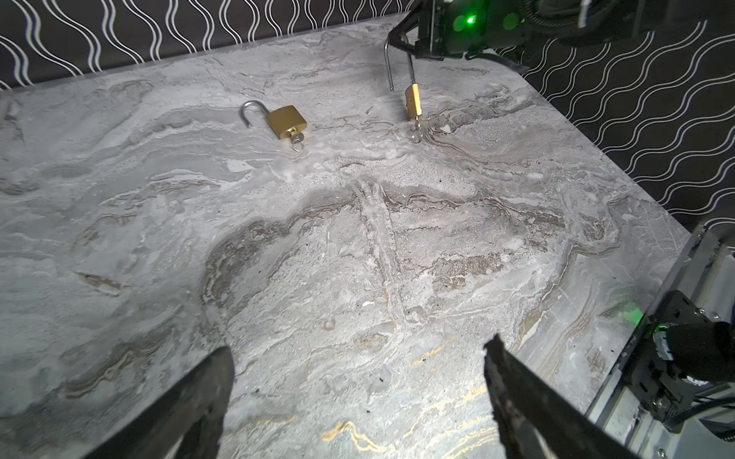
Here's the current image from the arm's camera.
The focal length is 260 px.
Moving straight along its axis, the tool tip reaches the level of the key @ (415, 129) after 41.1 centimeters.
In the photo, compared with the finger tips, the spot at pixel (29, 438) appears lower.
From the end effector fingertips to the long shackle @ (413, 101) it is 41.0 centimeters.
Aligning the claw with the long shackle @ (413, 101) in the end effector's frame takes 9.3 centimeters right and 5.4 centimeters up.
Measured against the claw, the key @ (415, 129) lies right.
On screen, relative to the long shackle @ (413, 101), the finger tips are lower.
